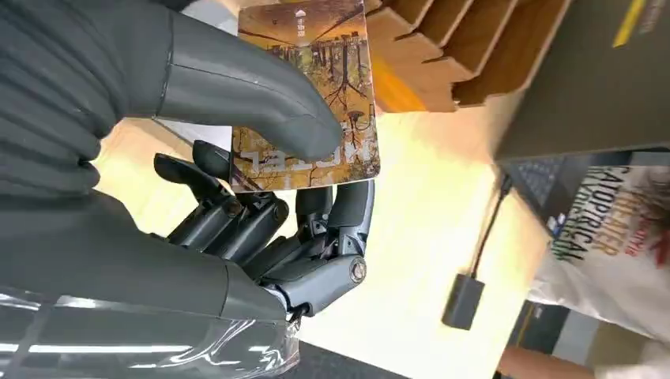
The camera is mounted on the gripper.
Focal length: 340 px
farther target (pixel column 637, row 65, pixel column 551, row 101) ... Pixel column 551, row 101.
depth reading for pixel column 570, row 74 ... 38.7 cm.
